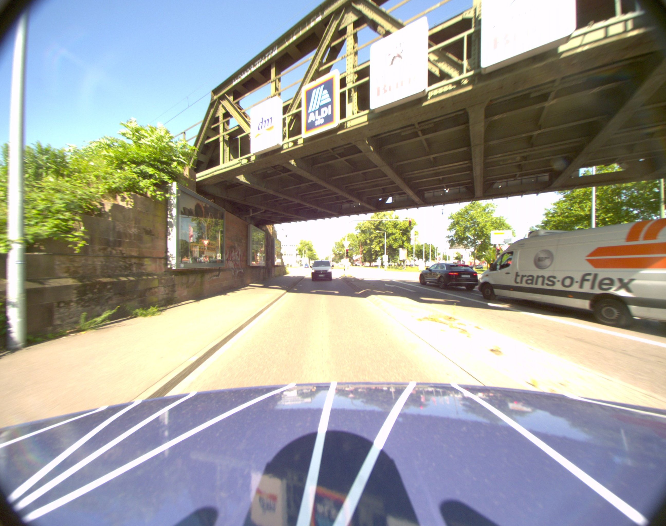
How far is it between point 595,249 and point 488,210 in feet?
140

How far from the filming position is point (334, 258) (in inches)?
2562

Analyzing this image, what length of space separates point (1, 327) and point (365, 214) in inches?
595

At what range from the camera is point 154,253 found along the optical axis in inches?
277

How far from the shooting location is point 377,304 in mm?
8575

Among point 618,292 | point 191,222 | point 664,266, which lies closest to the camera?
point 664,266

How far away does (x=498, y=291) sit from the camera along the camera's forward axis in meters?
9.54

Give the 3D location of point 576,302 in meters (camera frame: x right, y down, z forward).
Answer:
(6.84, 1.06, 6.61)

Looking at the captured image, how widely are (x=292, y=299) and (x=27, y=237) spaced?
7931 millimetres

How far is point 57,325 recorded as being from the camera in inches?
172

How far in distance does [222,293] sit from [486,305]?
1200 centimetres

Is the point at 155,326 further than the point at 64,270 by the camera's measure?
Yes

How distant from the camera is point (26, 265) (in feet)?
13.1

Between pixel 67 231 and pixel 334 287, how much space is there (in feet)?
42.0

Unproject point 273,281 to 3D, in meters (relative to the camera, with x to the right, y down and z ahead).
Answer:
(-5.21, 1.37, 19.99)

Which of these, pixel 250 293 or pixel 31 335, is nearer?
pixel 31 335

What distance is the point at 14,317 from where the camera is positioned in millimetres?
3642

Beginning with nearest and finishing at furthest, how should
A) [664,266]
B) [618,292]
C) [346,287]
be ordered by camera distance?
[664,266] < [618,292] < [346,287]

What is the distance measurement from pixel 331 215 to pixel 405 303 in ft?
32.0

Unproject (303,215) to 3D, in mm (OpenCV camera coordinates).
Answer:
(-2379, -3904, 18068)

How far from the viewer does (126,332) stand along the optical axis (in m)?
5.15

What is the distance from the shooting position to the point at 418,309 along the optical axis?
7.35 metres

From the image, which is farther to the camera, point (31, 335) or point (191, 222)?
point (191, 222)
